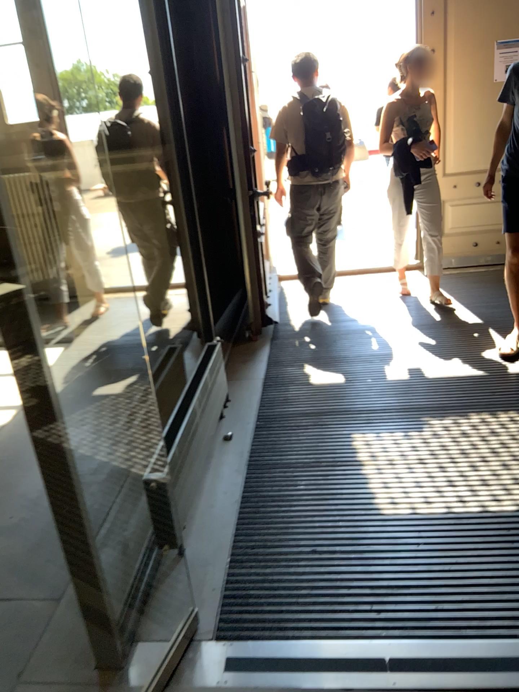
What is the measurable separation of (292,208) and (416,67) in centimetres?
120

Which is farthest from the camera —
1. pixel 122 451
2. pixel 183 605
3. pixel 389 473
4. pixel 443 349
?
pixel 443 349

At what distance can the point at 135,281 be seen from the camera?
4.02 m

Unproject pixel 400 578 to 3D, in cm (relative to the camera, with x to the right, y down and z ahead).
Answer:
(46, 78, 187)

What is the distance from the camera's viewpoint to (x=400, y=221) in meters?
4.25

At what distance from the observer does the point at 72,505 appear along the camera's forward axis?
150cm

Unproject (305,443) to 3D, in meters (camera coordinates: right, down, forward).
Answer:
(0.22, 0.49, 2.70)

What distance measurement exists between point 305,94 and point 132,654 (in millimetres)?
3483

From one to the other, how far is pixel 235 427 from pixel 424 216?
225 cm

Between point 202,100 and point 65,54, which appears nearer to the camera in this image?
point 65,54

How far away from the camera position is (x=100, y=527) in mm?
2115

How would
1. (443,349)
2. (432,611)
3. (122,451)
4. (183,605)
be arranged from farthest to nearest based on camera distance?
(443,349) → (122,451) → (183,605) → (432,611)

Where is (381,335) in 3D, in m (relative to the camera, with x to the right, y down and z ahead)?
(0.80, -0.02, 3.78)

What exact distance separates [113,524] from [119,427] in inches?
35.5

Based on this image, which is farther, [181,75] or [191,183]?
[181,75]

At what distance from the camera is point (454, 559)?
75.5 inches

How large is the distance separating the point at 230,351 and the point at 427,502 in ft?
6.14

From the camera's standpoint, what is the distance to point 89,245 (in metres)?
3.91

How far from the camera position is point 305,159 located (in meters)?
3.99

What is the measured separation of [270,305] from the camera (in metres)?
4.05

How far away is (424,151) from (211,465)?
2773 millimetres

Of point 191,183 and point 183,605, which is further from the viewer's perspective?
point 191,183

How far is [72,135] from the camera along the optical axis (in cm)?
367
